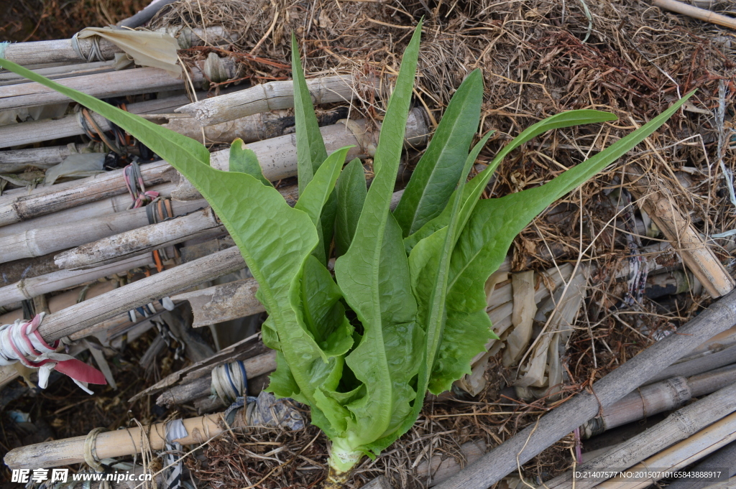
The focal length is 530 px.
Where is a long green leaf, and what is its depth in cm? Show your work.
Pixel: (380, 284)
Endpoints: (369, 449), (419, 26)
Span in pixels = sqrt((419 - 369)^2 + (449 - 26)^2) = 426 px
Real span: about 32.0 cm
Depth = focal length * real span / span in pixels = 530 * 32.0 / 426 = 39.8 cm
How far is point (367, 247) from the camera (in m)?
0.37
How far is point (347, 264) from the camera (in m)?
0.38
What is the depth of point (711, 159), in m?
0.58
